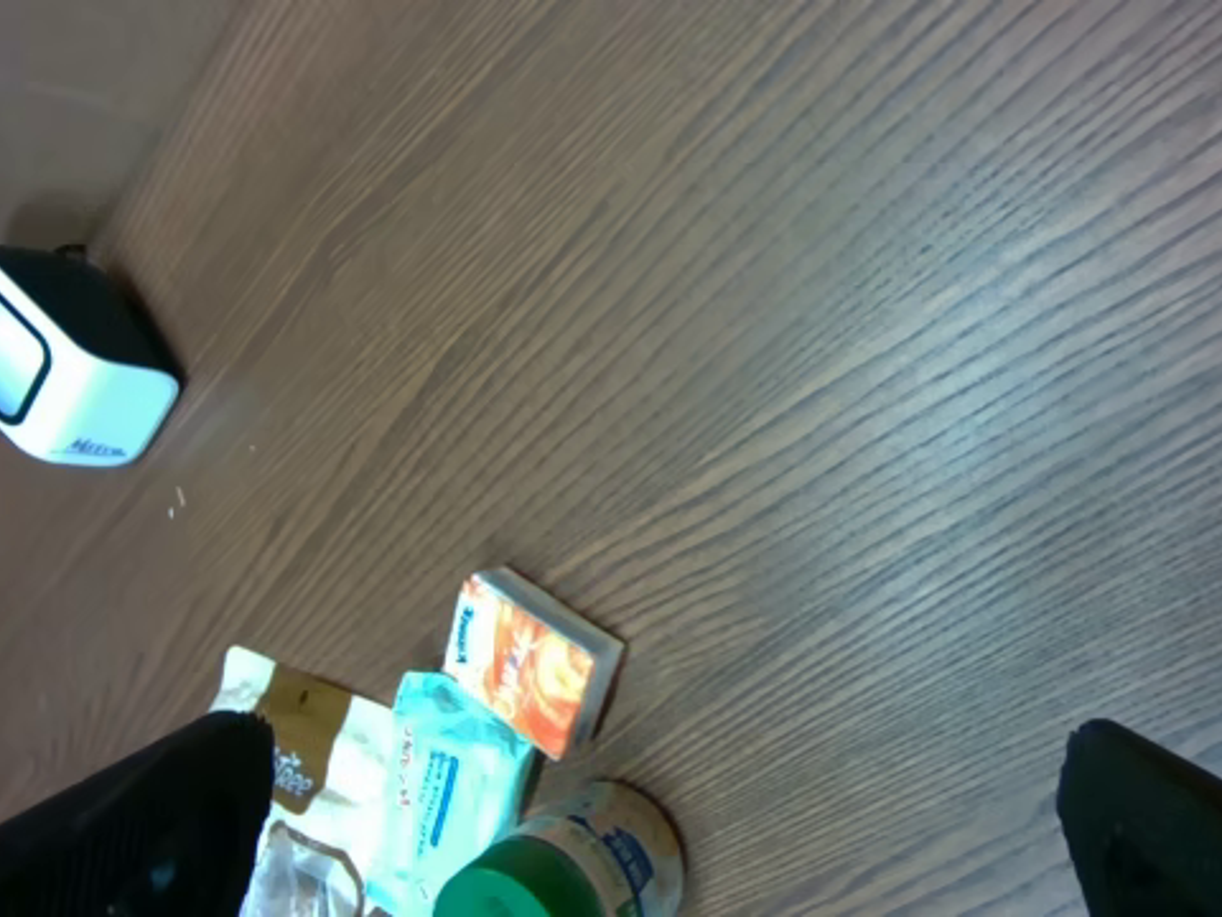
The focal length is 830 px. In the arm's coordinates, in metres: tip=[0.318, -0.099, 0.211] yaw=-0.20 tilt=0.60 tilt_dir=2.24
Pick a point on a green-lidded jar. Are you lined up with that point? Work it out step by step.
Green-lidded jar: at (589, 862)
Spot straight below the gripper: (964, 525)
Error right in the image ≈ -0.123 m
Error up in the image ≈ -0.130 m
Image right, in the arm's axes = (cos(yaw), sin(yaw)) = (cos(-0.20), sin(-0.20)) = (0.980, -0.199)
Image up, in the arm's axes = (-sin(yaw), cos(yaw)) = (0.199, 0.980)
Move = error right · image right + error up · image up = -0.123 · (0.980, -0.199) + (-0.130) · (0.199, 0.980) = (-0.146, -0.103) m
Target = tip + move = (0.318, -0.099) + (-0.146, -0.103) = (0.172, -0.202) m
Length of the move = √((-0.146)² + (-0.103)²) = 0.179 m
Lined up (within 0.02 m)? 0.179 ≥ 0.02, so no
